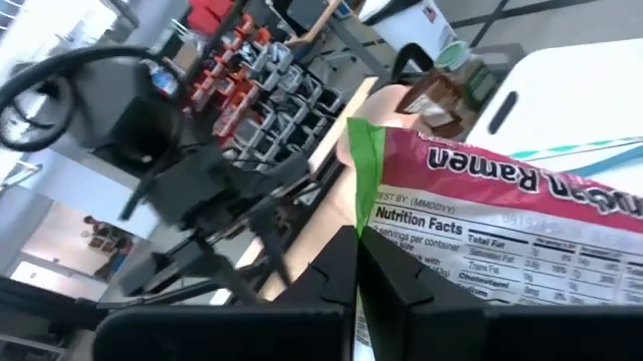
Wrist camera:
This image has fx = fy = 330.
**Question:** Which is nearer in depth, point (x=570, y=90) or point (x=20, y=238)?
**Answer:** Point (x=570, y=90).

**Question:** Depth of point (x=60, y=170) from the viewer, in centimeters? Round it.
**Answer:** Its depth is about 414 centimeters.

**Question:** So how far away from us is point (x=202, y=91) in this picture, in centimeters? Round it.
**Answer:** I'd estimate 211 centimeters.

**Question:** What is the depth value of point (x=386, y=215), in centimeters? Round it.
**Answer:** 11 centimeters.

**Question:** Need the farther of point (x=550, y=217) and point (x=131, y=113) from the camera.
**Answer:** I'd go with point (x=131, y=113).

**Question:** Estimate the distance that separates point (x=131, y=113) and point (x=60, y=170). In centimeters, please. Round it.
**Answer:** Approximately 510 centimeters.

